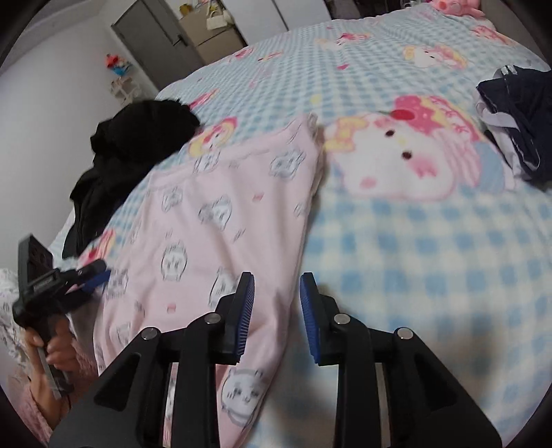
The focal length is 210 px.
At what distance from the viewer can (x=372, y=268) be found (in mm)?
123

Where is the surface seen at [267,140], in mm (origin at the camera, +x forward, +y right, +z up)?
(236, -8, 99)

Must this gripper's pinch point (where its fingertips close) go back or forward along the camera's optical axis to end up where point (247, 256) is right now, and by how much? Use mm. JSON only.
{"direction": "forward", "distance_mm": 37}

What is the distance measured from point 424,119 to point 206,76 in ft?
3.261

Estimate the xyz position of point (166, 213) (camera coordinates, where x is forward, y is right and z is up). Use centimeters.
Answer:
(25.4, -14.2, 1.5)

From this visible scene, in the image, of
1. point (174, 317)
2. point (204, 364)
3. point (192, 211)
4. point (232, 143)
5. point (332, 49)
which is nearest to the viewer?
point (204, 364)

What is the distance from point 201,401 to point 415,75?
1.482 feet

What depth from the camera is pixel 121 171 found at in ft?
1.220

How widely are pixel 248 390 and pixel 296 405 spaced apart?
0.031 metres

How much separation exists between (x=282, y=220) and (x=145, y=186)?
307 millimetres

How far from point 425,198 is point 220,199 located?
19.5 cm

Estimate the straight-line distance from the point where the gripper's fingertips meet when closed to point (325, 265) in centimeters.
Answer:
3.6

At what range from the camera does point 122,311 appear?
180 mm

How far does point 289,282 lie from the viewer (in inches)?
5.50

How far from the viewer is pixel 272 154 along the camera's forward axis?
222 millimetres

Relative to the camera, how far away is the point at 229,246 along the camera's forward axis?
7.04 inches

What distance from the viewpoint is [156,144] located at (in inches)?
14.72

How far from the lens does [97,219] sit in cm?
35.7

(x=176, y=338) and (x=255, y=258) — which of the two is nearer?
(x=176, y=338)

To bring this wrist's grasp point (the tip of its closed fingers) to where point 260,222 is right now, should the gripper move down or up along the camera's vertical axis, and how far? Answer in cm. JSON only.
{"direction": "up", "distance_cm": 3.9}

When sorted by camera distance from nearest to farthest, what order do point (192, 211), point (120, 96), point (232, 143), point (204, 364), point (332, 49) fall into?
point (204, 364) < point (192, 211) < point (232, 143) < point (332, 49) < point (120, 96)

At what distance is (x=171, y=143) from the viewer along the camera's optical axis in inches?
15.30

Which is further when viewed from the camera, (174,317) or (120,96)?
(120,96)

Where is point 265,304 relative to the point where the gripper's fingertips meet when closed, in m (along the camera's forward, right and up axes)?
(0.006, -0.008, -0.016)

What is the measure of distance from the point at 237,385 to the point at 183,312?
0.250ft

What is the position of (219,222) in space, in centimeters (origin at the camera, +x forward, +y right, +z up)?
(20.4, -5.4, 0.3)

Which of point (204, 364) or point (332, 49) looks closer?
point (204, 364)
